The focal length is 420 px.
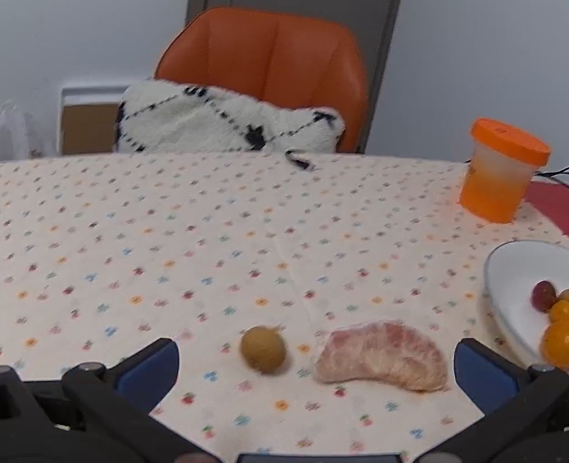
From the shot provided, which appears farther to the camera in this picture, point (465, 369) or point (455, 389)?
point (455, 389)

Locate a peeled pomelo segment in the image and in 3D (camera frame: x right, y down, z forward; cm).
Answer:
(382, 365), at (5.8, 8.0, 23.8)

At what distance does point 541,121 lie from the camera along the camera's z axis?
96.9 centimetres

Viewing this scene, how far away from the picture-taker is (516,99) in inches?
41.18

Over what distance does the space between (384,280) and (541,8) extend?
1.082m

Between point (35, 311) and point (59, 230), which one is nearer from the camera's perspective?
point (35, 311)

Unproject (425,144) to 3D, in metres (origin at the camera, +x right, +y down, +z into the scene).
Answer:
(0.526, -0.332, 1.494)

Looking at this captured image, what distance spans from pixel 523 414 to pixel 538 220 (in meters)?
0.492

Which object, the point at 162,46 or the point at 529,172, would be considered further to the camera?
the point at 162,46

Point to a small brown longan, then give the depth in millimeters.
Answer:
(263,351), 225 millimeters

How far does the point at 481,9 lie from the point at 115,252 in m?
1.341

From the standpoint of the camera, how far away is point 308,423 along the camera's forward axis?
210 mm

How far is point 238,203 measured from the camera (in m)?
0.400

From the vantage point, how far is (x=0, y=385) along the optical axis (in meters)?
0.076

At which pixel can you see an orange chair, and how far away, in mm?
[266, 75], 905 mm

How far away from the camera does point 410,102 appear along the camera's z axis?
1564mm

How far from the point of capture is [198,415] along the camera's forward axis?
0.205 metres

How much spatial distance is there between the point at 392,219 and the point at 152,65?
1.375 metres

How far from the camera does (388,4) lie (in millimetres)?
1558

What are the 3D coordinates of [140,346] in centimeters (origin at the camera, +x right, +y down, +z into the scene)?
(-8.8, 6.9, 23.7)
